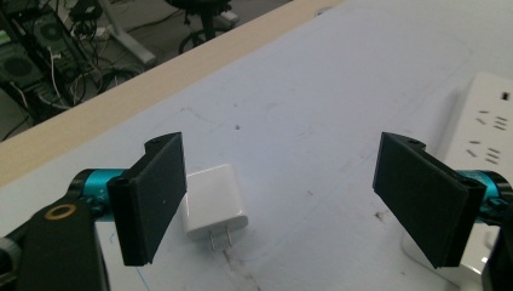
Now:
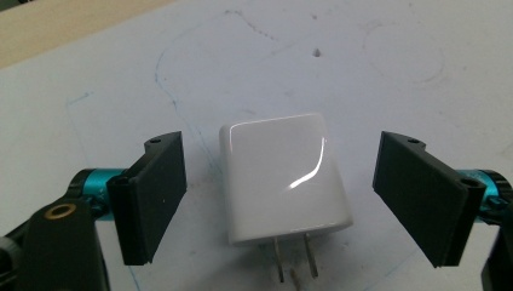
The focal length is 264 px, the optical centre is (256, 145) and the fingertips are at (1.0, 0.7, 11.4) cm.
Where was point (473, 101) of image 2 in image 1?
[327, 143]
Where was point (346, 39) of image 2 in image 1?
[254, 116]
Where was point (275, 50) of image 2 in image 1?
[212, 129]
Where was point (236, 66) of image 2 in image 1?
[189, 141]
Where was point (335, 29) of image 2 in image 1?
[248, 111]
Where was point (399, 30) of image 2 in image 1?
[286, 107]
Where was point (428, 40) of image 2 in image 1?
[303, 110]
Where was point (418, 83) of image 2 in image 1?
[296, 136]
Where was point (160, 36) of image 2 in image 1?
[142, 130]
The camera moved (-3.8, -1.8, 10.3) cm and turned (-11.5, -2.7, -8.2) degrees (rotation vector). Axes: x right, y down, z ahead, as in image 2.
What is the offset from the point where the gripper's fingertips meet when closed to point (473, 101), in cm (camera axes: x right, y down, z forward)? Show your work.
In image 1: (327, 143)
Lens distortion: small
Without the rotation = (327, 143) rotated by (11.5, 2.7, 8.2) degrees = (345, 101)
Disparity in x = 345 - 473 = -128 px
Pixels from centre = 345 - 256 = 89 px
Depth = (focal length * move right - pixels from centre * move ahead) / disparity = (264 * (-3.8) - 89 * 10.3) / (-128) = (-1003.2 - 916.7) / (-128) = -1919.9 / (-128) = 15.0 cm
Right of the camera ~ 12.5 cm
Down from the camera ~ -2.6 cm
From the fingertips = (right, down, depth) - fingertips = (12.5, -2.6, 15.0) - (1.0, 0.7, 11.4) = (11.5, -3.3, 3.6) cm
Between the fingers? no
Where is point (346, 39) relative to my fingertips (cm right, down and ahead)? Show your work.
In image 1: (254, 116)
Lens distortion: small
Without the rotation = (254, 116) rotated by (11.5, 2.7, 8.2) degrees = (275, 61)
Disparity in x = 275 - 346 = -71 px
Pixels from centre = 275 - 256 = 19 px
Depth = (focal length * move right - pixels from centre * move ahead) / disparity = (264 * (-3.8) - 19 * 10.3) / (-71) = (-1003.2 - 195.7) / (-71) = -1198.9 / (-71) = 16.9 cm
Right of the camera = (x - centre x) * depth / focal length = (346 - 256) * 16.9 / 264 = 5.8 cm
Down from the camera = (y - centre y) * depth / focal length = (39 - 145) * 16.9 / 264 = -6.8 cm
From the fingertips = (right, down, depth) - fingertips = (5.8, -6.8, 16.9) - (1.0, 0.7, 11.4) = (4.8, -7.5, 5.5) cm
Between the fingers? no
